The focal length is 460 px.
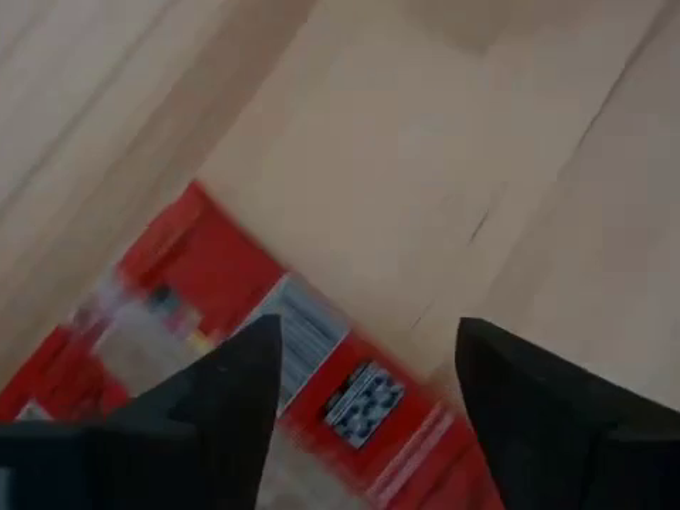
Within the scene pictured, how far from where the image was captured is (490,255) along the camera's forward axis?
17.3 centimetres

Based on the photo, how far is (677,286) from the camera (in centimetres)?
17.2

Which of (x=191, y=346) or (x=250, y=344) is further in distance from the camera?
(x=191, y=346)

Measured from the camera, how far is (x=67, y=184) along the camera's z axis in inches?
6.79

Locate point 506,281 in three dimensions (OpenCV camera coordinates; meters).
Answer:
(0.062, 0.010, 0.171)

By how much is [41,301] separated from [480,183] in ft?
0.557

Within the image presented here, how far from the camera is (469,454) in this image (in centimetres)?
15.7

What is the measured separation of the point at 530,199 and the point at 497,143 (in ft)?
0.083

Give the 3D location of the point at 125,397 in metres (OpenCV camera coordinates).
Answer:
(-0.075, 0.050, 0.158)

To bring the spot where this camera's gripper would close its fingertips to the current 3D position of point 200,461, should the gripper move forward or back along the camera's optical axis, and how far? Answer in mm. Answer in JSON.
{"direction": "back", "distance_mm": 54}

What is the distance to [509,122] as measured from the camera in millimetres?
183

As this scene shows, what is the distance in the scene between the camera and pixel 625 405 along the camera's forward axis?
6.4cm

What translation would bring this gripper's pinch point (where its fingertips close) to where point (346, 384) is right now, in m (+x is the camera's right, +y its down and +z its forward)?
(-0.006, 0.025, 0.051)

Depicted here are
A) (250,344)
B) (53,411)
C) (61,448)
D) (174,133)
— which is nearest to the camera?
(61,448)

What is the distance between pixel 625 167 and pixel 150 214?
7.26 inches

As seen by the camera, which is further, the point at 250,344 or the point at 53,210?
the point at 53,210

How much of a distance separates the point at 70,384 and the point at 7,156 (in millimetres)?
91

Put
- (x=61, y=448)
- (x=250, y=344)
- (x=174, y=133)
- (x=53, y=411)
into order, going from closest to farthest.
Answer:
1. (x=61, y=448)
2. (x=250, y=344)
3. (x=53, y=411)
4. (x=174, y=133)

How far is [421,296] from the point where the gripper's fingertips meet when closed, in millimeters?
64

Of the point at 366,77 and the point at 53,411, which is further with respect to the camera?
the point at 366,77

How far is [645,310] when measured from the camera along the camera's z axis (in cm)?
17.0

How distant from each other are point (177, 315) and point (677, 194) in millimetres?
196

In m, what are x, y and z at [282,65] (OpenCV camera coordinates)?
(-0.023, -0.077, 0.186)

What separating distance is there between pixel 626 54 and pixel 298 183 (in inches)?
5.75

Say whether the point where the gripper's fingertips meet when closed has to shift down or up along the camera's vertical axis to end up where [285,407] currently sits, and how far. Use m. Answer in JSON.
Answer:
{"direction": "down", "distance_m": 0.033}

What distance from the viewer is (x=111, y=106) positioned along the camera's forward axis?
0.589 feet

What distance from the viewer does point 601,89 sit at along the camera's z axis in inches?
7.35
